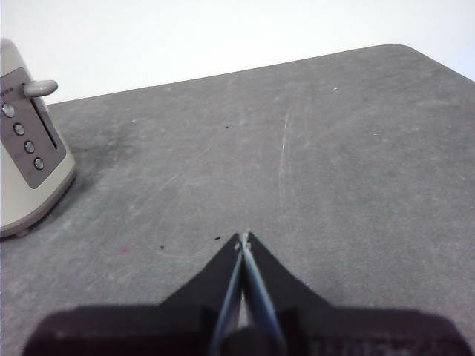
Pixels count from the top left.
Left of the end effector or right of it, where's the toaster?
left

how far left-right is the grey lever relative to the hand
(Unit: millimetres)
208 to the left

How far off is the grey lever from whoever took this picture, in millimetres? Leave out the unit.
346

Does the TCP fall short of the toaster after 200 mm along its heading?
Yep

